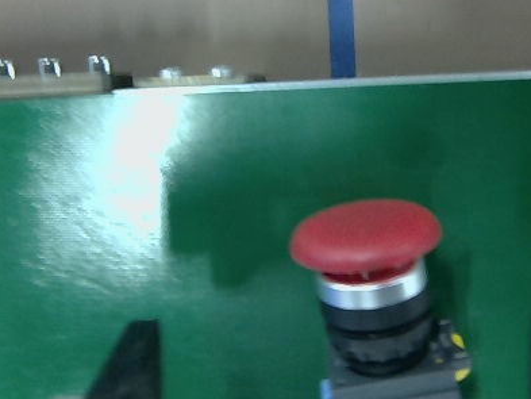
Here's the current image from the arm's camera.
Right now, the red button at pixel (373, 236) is 2.6 cm from the gripper tips.
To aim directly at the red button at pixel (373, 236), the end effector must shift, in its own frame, up.
